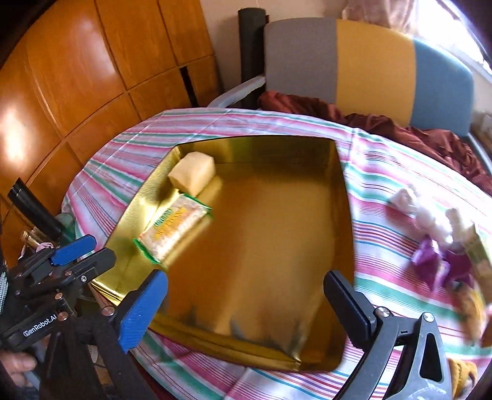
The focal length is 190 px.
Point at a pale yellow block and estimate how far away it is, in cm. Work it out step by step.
Location: (192, 172)
Endpoints: (178, 190), (208, 155)
Span in pixels = √((208 - 178)² + (190 - 155)²) = 46 px
True span ≈ 7.3 cm
Depth = focal length · true span / span in pixels = 190 · 7.3 / 46 = 30.2 cm
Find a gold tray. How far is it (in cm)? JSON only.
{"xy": [311, 160], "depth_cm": 27.3}
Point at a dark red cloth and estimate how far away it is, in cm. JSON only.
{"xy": [369, 123], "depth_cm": 33.2}
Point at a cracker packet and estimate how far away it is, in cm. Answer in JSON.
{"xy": [175, 228], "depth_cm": 22.9}
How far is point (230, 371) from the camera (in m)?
0.135
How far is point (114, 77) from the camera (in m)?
0.542
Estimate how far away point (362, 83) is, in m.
0.555
